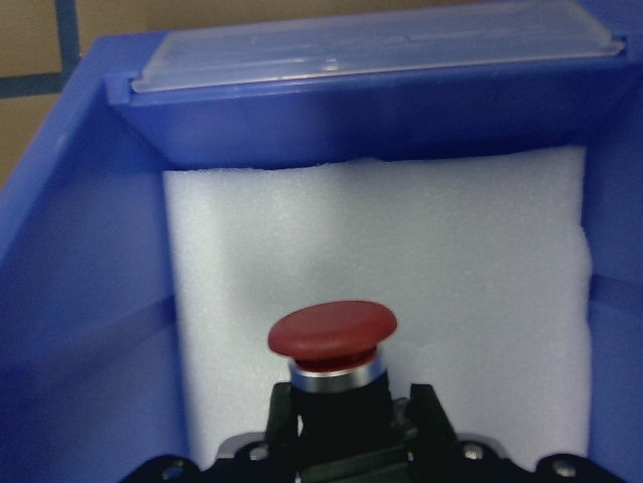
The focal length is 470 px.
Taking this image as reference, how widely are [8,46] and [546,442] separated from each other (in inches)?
11.99

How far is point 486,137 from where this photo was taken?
0.181 m

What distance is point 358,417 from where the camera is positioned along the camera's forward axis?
130mm

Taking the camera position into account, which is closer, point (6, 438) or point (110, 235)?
point (6, 438)

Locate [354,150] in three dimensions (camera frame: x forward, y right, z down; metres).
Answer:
(0.188, 0.012, -0.037)

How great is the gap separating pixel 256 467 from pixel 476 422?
4.89 inches

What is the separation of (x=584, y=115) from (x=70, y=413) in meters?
0.195

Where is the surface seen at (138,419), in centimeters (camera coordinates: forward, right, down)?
(16.7, -6.7, 6.3)

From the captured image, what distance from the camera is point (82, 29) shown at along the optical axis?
221 mm

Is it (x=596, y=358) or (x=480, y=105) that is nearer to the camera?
(x=480, y=105)

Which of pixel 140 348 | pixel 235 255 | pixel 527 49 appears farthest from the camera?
pixel 235 255

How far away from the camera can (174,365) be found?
196 millimetres

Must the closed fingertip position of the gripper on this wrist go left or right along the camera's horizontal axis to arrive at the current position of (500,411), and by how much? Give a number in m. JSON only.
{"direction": "right", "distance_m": 0.062}

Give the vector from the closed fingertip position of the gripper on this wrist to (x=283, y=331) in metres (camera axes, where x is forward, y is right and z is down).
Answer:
(-0.012, -0.025, -0.029)

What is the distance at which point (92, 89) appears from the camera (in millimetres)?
152

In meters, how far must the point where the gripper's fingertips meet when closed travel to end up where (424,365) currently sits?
0.047

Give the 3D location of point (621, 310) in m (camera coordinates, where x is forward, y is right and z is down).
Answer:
(0.169, 0.108, 0.024)

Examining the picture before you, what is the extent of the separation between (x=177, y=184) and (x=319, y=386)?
10.7cm

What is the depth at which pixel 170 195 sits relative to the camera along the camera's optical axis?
0.194m

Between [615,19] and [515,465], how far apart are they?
0.142 metres

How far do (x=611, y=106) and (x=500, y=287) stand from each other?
0.255ft

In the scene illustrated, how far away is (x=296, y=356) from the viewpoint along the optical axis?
141mm

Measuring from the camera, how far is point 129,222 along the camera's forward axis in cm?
16.6

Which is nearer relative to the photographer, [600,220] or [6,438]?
[6,438]

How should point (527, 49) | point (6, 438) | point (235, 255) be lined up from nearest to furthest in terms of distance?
point (6, 438)
point (527, 49)
point (235, 255)

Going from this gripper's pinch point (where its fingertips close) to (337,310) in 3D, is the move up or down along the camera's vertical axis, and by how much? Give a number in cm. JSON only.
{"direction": "up", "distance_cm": 3.5}

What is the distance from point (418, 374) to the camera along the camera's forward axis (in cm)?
19.7
